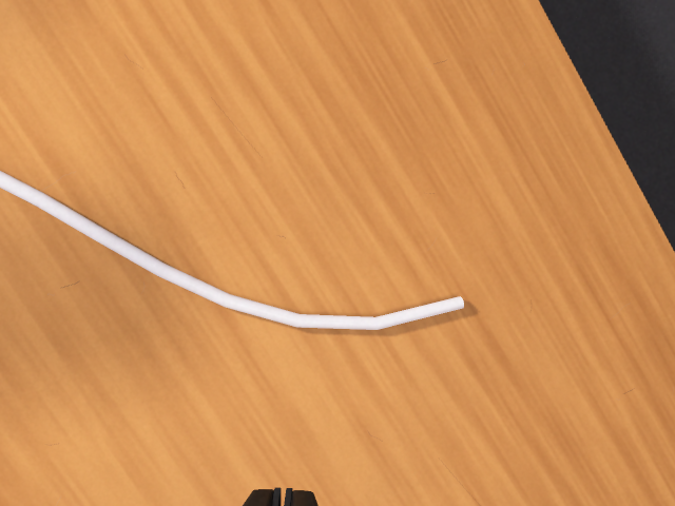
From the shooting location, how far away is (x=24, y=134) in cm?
28.0

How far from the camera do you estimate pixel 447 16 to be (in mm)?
331

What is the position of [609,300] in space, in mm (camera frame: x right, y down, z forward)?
(142, 25, 351)

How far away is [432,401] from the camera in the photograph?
1.061ft

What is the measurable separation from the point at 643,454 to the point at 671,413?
27 millimetres

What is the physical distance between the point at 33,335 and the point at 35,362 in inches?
0.42

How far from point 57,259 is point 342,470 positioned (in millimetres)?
153

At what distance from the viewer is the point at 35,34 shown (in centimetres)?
28.2

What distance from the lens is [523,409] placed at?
0.34m

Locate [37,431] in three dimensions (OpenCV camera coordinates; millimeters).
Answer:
(-120, 71, 278)

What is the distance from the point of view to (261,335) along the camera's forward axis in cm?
30.3

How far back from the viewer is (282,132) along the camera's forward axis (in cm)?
30.7

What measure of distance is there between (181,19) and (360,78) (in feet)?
0.27

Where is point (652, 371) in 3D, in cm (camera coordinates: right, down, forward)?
(16.8, 6.3, 35.7)

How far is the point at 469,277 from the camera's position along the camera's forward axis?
1.083ft

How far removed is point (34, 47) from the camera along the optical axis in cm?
28.1

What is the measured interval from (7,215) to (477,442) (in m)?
0.23
